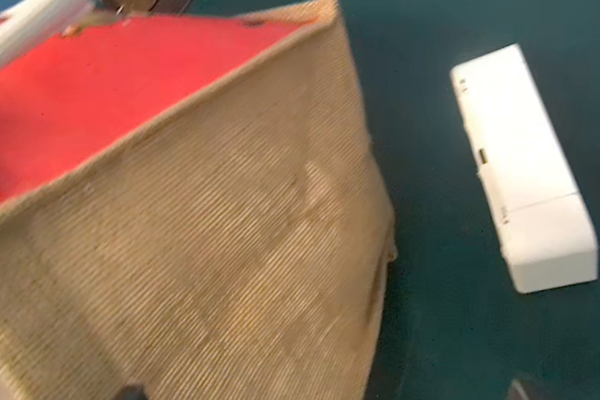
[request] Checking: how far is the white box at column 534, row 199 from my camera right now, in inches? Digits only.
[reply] 12.2
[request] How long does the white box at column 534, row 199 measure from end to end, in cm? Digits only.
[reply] 14.9
